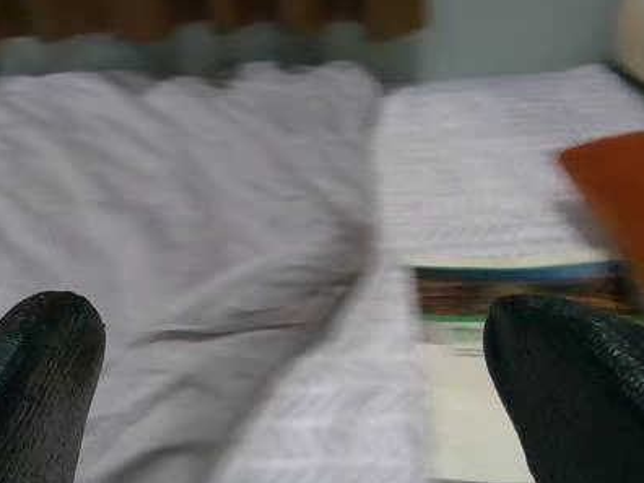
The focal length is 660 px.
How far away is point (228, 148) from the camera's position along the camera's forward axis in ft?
2.90

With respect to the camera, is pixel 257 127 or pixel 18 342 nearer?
pixel 18 342

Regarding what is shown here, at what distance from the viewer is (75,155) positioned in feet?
2.94

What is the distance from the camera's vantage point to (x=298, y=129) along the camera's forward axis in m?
0.93

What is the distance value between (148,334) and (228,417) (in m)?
0.08

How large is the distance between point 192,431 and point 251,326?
0.10 meters

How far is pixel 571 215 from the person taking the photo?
75.5 cm

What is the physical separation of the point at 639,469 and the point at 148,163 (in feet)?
2.79

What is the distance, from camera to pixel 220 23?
3.499ft

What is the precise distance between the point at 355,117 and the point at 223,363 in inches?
22.76

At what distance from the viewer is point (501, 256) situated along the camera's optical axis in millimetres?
688

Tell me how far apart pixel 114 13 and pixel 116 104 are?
14.6 centimetres

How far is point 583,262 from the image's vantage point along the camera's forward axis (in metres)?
0.67

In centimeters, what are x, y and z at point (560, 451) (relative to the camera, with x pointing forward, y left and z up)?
(8.4, -3.0, -2.6)

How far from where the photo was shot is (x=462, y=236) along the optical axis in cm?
72.9

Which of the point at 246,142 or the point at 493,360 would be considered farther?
the point at 246,142

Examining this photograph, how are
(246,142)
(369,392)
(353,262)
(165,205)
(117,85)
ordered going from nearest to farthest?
(369,392) → (353,262) → (165,205) → (246,142) → (117,85)

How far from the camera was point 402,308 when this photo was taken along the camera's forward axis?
0.61 meters

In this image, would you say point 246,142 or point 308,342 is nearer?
point 308,342

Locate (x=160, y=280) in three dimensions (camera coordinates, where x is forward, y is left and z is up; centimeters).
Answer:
(60.7, 15.3, -3.7)

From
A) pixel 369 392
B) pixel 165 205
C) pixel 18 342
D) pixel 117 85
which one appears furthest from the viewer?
pixel 117 85

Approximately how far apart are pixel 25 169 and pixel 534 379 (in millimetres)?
889

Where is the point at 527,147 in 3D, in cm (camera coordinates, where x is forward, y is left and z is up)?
(91.1, -27.1, 12.4)
